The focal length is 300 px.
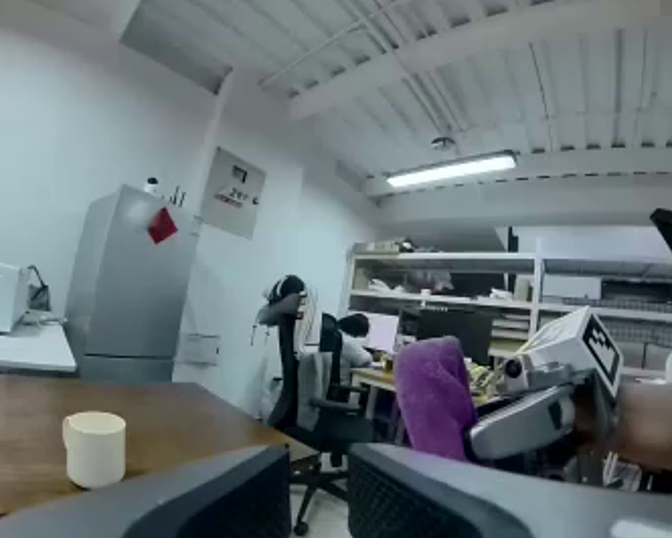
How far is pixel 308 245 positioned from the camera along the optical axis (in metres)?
3.154

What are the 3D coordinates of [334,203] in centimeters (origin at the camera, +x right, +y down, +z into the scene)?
(-0.8, -77.5, 356.4)

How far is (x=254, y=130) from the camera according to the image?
8.157 feet

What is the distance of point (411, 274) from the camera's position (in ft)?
12.975

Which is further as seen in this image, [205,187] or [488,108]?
[488,108]

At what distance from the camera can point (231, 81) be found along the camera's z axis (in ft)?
7.565

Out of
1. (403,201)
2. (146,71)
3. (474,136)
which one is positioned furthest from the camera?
(403,201)

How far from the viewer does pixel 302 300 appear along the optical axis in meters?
1.685

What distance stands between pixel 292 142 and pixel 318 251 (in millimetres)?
1152

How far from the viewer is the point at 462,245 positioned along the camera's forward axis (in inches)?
164.78

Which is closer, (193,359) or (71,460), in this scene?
(71,460)

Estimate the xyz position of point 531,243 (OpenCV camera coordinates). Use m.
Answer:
(2.564, -0.363, 3.692)

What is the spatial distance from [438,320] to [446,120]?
1.853m

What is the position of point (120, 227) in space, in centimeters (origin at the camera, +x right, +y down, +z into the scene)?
(-107.0, -22.5, 132.5)

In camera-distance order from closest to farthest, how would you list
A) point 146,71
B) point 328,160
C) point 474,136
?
point 146,71 < point 474,136 < point 328,160

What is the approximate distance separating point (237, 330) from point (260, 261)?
61.5 cm

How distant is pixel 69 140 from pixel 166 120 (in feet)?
2.443

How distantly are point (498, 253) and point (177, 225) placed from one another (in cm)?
269.1

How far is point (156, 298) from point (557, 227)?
13.723 ft

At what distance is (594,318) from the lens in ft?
0.775

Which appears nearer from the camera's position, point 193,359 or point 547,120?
point 193,359

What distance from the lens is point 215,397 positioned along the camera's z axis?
903 mm

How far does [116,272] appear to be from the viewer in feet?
4.310
